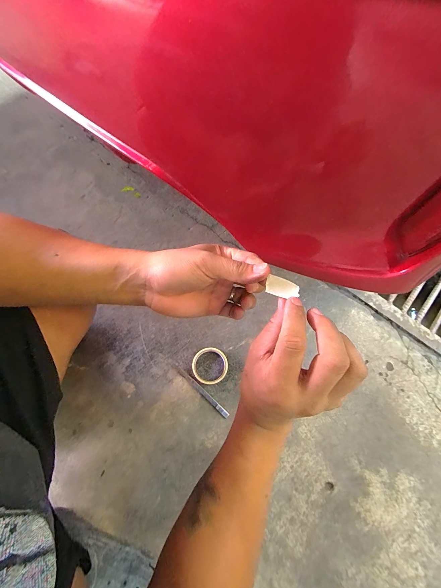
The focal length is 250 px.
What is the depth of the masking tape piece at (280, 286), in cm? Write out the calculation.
Edges: (265, 282), (299, 294)
Actual span across the line of sight ~ 3.5 cm
Span in the image = sqrt((299 - 265)**2 + (294 - 282)**2) = 36 px
Distance from the camera = focal length * actual span / span in the image = 250 * 3.5 / 36 = 24.3 cm
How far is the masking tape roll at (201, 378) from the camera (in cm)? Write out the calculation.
Edges: (209, 347), (209, 385)
Actual span across the line of sight ~ 9.9 cm
Span in the image = 385 - 347 = 38 px
Distance from the camera = focal length * actual span / span in the image = 250 * 9.9 / 38 = 65.1 cm
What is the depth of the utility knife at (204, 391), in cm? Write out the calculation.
Edges: (177, 367), (228, 417)
Actual span across the line of sight ~ 17.9 cm
Span in the image = sqrt((228 - 177)**2 + (417 - 367)**2) = 71 px
Distance from the camera = focal length * actual span / span in the image = 250 * 17.9 / 71 = 63.0 cm
